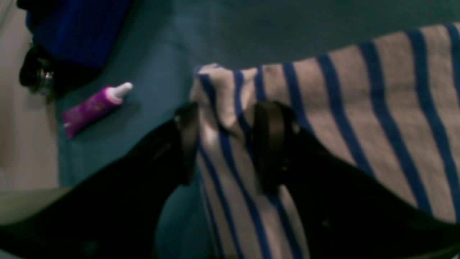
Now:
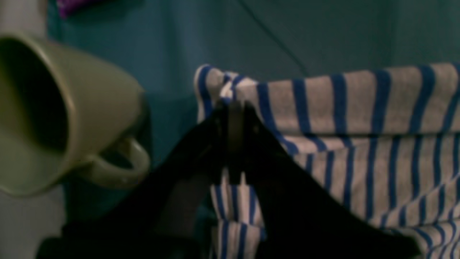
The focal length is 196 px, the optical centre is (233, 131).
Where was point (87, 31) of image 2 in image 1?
[89, 144]
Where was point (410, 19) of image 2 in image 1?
out of view
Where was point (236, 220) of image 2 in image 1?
out of view
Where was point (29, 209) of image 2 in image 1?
out of view
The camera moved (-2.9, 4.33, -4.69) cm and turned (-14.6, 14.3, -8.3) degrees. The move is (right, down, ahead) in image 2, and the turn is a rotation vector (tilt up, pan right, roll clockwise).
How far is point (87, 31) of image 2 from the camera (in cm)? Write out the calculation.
Match in image 1: (89, 144)
Lens distortion: small
Without the rotation = (89, 144) rotated by (14.6, -14.3, 8.3) degrees = (-10, 58)
Shift in x = -10 - 87 = -97 px
Pixels from centre = -10 - 233 = -243 px
Depth = (focal length * move right - pixels from centre * move ahead) / shift = (196 * (-2.9) - (-243) * (-4.69)) / (-97) = (-568.4 - 1139.67) / (-97) = -1708.07 / (-97) = 17.6 cm
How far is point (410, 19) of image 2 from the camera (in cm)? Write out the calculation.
Match in image 1: out of view, so can't triangulate
Estimated depth ~ 15.2 cm
